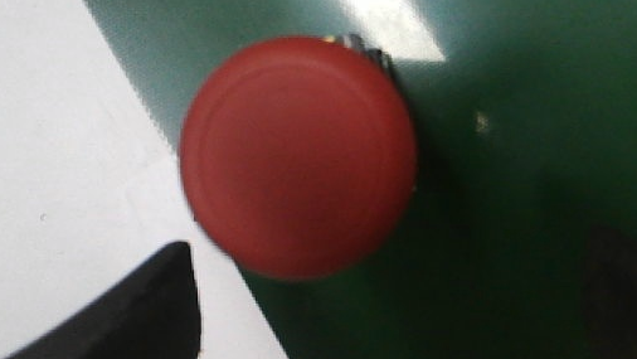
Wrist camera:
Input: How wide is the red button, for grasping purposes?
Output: around 3.6 centimetres
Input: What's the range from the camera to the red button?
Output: around 9.3 centimetres
